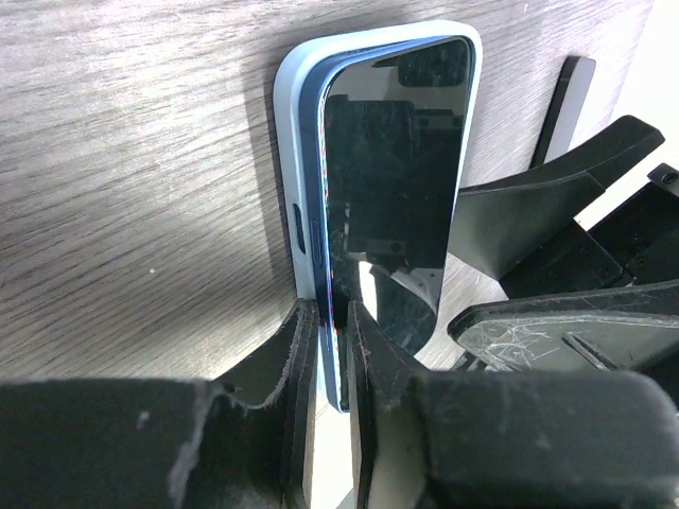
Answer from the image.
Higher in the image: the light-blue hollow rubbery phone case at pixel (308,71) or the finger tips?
The light-blue hollow rubbery phone case at pixel (308,71).
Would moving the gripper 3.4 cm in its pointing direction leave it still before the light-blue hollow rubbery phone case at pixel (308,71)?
No.
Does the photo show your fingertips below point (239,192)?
Yes.
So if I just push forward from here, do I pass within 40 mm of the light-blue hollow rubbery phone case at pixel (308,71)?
No.
